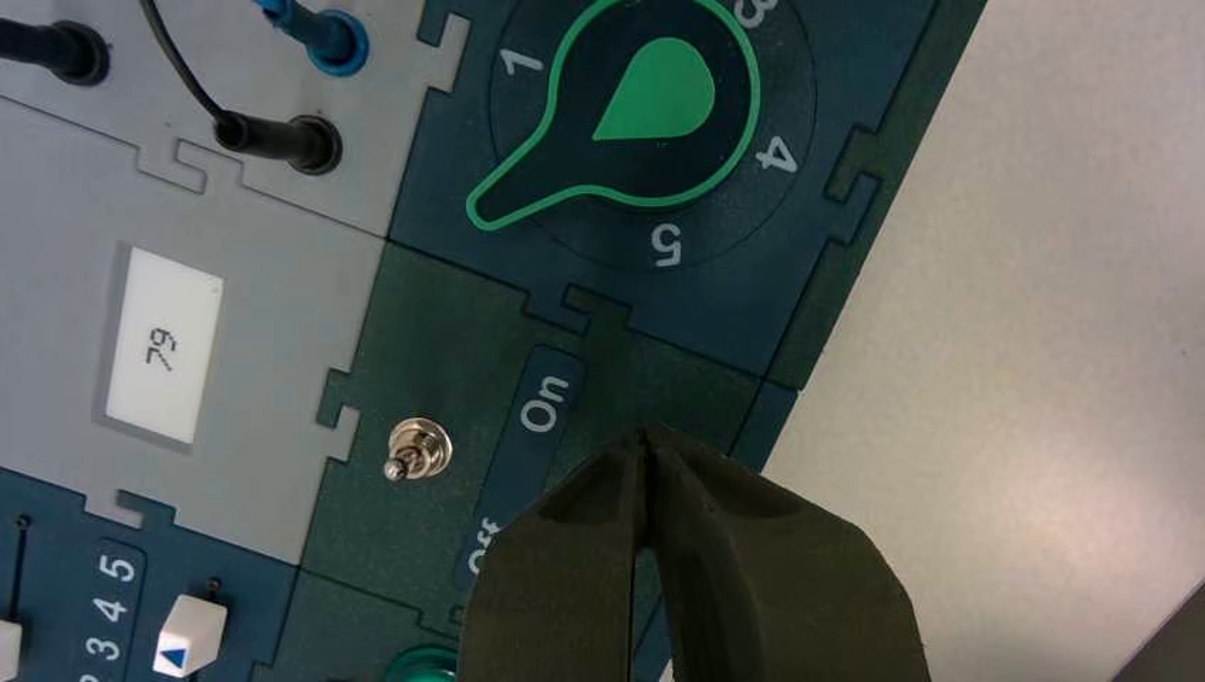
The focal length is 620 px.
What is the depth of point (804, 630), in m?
0.069
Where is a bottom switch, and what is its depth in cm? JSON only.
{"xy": [189, 635], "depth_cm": 16.8}
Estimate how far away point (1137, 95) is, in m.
0.215
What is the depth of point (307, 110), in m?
0.144
